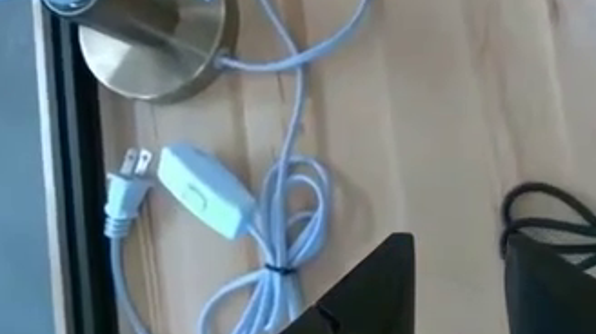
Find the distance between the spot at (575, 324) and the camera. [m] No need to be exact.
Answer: Approximately 0.07 metres.
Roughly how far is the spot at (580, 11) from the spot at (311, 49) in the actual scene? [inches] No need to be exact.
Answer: approx 6 inches
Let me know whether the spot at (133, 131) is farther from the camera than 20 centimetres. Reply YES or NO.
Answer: YES
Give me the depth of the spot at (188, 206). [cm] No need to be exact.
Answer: Roughly 33 centimetres from the viewpoint.
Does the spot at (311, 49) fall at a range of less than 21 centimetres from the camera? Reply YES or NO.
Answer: NO
